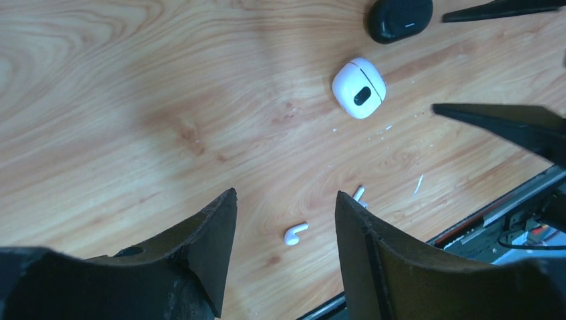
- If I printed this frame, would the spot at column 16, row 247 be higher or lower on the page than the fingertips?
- The spot at column 16, row 247 is lower in the frame.
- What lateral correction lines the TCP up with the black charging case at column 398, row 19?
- Maybe 9.7 centimetres right.
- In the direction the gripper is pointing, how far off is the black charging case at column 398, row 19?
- 17.5 centimetres along the approach axis.
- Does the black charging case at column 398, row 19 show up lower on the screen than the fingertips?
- No.
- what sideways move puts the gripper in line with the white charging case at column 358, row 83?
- 6.4 centimetres right, more or less.
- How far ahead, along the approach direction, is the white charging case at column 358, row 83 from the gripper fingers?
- Approx. 13.8 centimetres.
